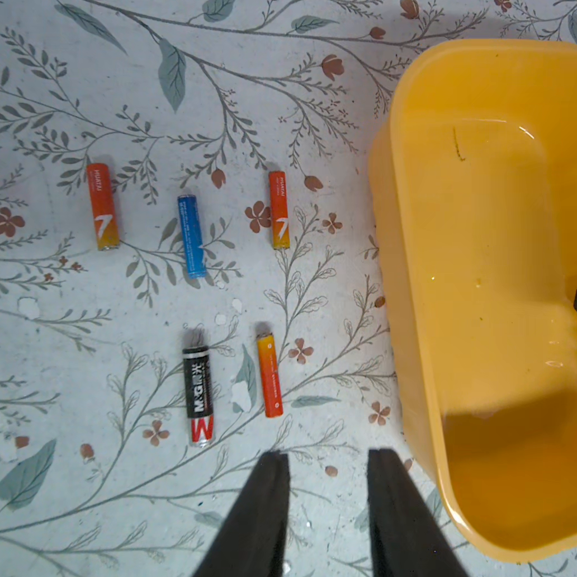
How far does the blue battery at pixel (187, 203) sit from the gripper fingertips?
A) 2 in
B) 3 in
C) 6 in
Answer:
C)
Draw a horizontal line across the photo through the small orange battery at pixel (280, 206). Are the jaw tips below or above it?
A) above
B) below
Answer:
B)
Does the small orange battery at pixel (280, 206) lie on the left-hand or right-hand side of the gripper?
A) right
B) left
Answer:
B)
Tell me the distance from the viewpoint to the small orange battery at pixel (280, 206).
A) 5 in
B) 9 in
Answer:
B)
